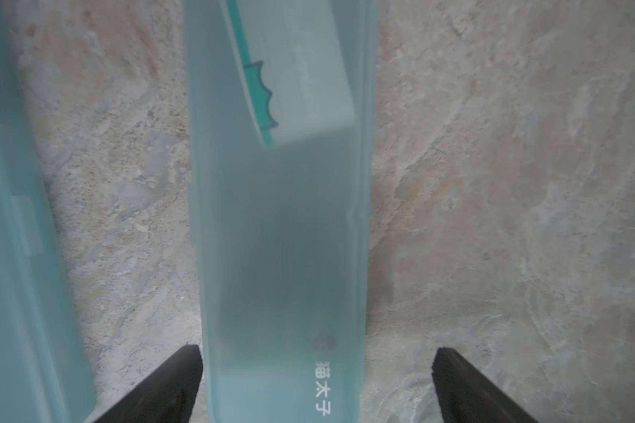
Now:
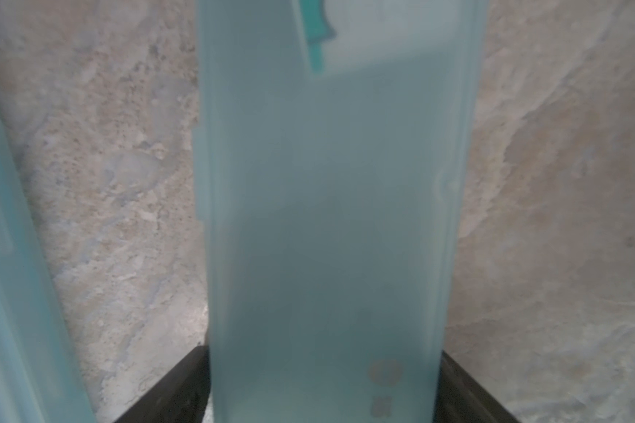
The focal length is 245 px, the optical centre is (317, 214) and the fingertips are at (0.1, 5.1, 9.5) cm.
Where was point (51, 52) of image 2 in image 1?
[77, 112]
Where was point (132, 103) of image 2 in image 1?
[134, 148]
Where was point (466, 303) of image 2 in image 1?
[373, 298]
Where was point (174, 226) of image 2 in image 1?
[160, 236]
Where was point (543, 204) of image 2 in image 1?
[424, 228]
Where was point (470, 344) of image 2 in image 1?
[377, 328]
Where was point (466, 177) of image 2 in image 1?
[369, 209]
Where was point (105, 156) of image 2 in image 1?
[112, 185]
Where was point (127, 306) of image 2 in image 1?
[122, 294]
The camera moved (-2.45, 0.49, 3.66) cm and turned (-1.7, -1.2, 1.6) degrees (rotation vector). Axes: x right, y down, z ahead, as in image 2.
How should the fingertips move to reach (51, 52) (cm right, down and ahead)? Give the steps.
Same point in image 1: (77, 112)
Lens distortion: small
Without the rotation = (77, 112) rotated by (1.7, 1.2, -1.6) degrees = (81, 112)
Parallax in y = 112 − 52 = 60 px
Pixels from centre = 112 − 214 = -102 px
Depth = (focal length × move down − pixels from centre × move ahead) ÷ parallax = (245 × 0.49 − (-102) × 3.66) ÷ 60 = (120.05 − (-373.32)) ÷ 60 = 493.37 ÷ 60 = 8.2 cm
Right of the camera ≈ -9.0 cm
Down from the camera ≈ -5.1 cm
Offset = (right, down, depth) − fingertips = (-9.0, -5.1, 8.2) − (0.1, 5.1, 9.5) = (-9.1, -10.2, -1.3) cm
Between the fingers? no
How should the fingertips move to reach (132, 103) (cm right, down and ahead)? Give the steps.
Same point in image 1: (134, 148)
Lens distortion: small
Without the rotation = (134, 148) rotated by (1.7, 1.2, -1.6) degrees = (139, 146)
Parallax in y = 146 − 103 = 43 px
Pixels from centre = 146 − 214 = -68 px
Depth = (focal length × move down − pixels from centre × move ahead) ÷ parallax = (245 × 0.49 − (-68) × 3.66) ÷ 43 = (120.05 − (-248.88)) ÷ 43 = 368.93 ÷ 43 = 8.6 cm
Right of the camera ≈ -6.5 cm
Down from the camera ≈ -3.6 cm
Offset = (right, down, depth) − fingertips = (-6.5, -3.6, 8.6) − (0.1, 5.1, 9.5) = (-6.6, -8.7, -0.9) cm
Between the fingers? no
